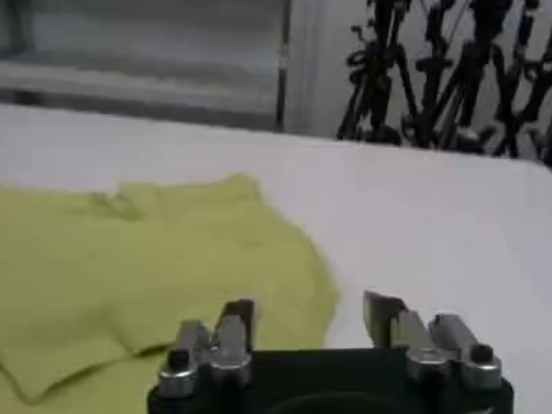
Guess how far pixel (x=184, y=213) is from the lens. No need to be exact. Say it as you would aloud.
four hundred eighty-six millimetres
Tell me: pixel (x=6, y=2) or pixel (x=156, y=312), which is nearer the camera?
pixel (x=156, y=312)
Measure the straight-line distance from pixel (x=184, y=213) to pixel (x=290, y=64). No need to be exact. Say it as you would aloud.
six hundred seventy-eight millimetres
